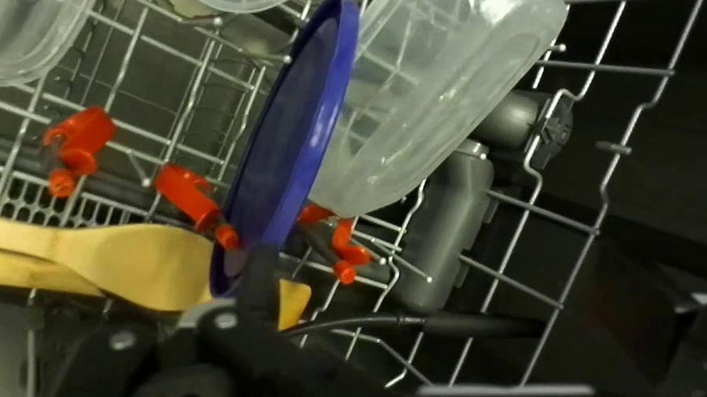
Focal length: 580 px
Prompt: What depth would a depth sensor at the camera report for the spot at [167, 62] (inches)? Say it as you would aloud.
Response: Sixteen inches

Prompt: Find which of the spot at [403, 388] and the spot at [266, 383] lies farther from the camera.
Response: The spot at [403, 388]

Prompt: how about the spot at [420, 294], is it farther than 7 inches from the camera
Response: Yes

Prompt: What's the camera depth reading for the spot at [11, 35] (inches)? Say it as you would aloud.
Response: Twelve inches

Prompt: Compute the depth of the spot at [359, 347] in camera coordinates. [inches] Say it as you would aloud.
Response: Twenty inches

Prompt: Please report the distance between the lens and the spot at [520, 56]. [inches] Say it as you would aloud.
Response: Thirteen inches

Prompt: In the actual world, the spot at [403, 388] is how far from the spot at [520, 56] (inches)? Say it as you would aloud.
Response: Eleven inches

